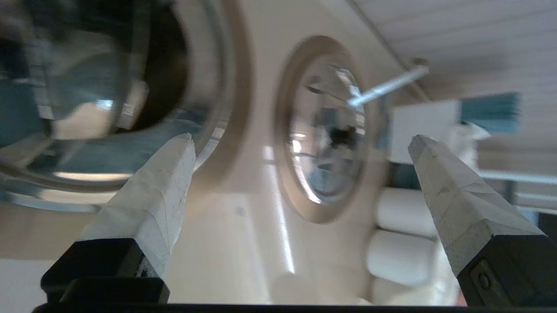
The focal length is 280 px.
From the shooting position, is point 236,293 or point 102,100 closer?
point 102,100

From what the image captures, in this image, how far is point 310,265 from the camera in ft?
1.474

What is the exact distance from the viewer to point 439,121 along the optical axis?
0.638 metres

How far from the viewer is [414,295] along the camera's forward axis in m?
0.563

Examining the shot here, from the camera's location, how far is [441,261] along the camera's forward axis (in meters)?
0.543

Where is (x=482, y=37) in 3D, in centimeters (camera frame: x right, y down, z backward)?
(39.4, -23.6, -53.7)

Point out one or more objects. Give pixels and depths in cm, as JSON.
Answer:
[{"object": "lid", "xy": [87, 108], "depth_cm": 20.6}]

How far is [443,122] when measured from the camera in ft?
2.076

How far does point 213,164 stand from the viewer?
0.294m

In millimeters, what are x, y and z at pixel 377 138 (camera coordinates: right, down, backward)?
(229, -51, -654)

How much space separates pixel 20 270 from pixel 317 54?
416 mm

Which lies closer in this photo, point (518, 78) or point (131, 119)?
point (131, 119)

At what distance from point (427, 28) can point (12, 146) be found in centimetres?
62.2

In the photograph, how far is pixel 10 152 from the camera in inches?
6.90

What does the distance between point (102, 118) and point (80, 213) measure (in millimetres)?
73

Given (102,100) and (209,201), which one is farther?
(209,201)

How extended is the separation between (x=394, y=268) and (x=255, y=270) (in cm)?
37.3

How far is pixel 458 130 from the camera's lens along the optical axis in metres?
0.609
